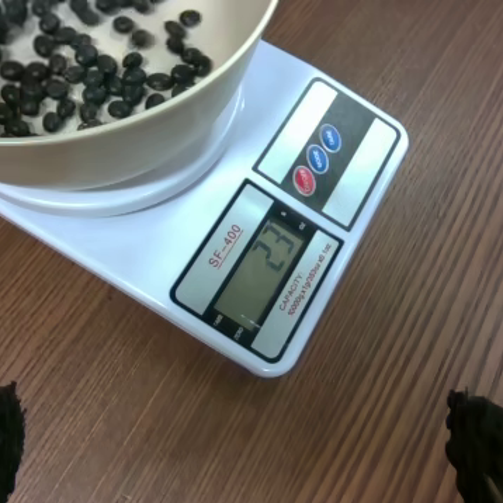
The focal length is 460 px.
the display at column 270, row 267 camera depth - 8.2 inches
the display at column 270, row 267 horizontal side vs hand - Right
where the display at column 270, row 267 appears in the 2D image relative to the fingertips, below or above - Above
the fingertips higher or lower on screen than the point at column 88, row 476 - Higher
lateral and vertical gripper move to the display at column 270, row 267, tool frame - Right 0.5 inches, then down 1.0 inches
